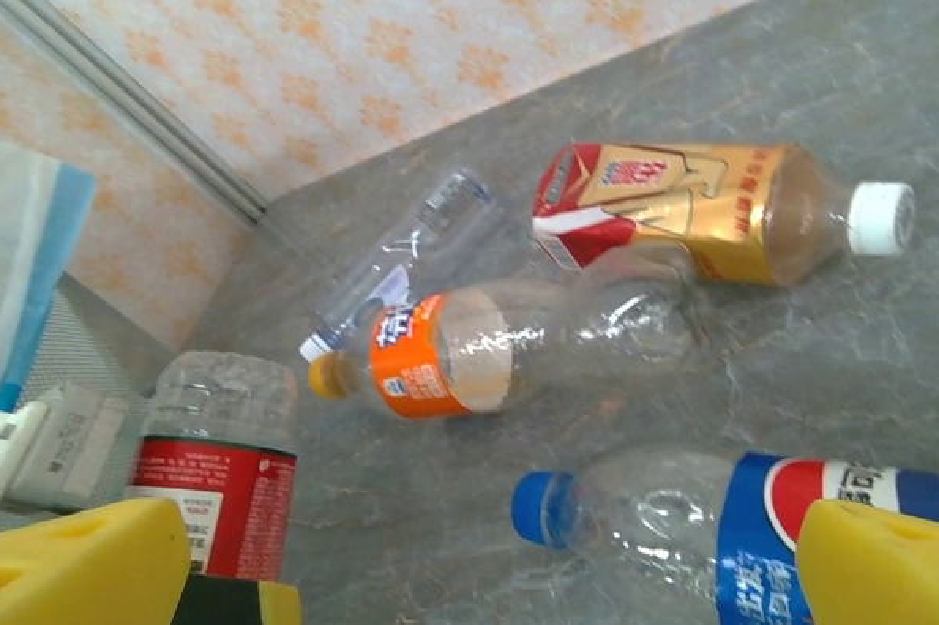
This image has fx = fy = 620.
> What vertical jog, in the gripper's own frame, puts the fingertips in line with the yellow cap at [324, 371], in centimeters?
down: 14.5
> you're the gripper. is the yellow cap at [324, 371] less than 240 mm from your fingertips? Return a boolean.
False
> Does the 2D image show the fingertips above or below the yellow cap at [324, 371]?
Below
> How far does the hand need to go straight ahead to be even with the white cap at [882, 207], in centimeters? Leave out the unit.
16.6
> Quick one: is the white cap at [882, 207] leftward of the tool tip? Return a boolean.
False
